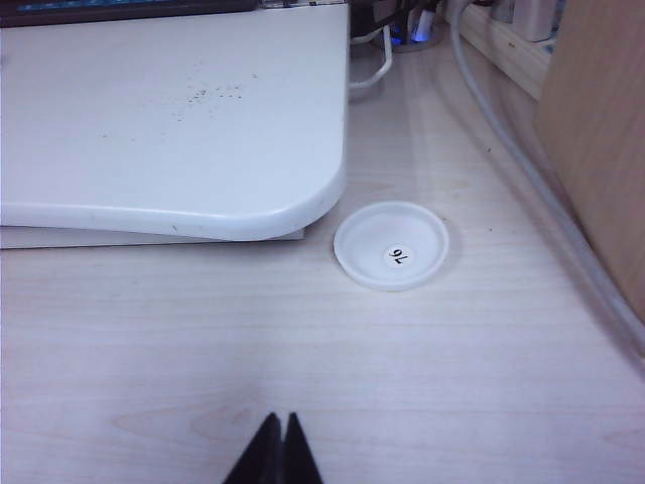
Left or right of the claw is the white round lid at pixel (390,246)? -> right
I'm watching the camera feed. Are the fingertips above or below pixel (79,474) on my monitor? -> above
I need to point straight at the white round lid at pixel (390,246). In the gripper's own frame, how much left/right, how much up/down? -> right 1.7 in, down 2.7 in
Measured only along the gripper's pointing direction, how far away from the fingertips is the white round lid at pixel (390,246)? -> approximately 6.9 in
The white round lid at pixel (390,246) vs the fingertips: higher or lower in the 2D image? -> higher
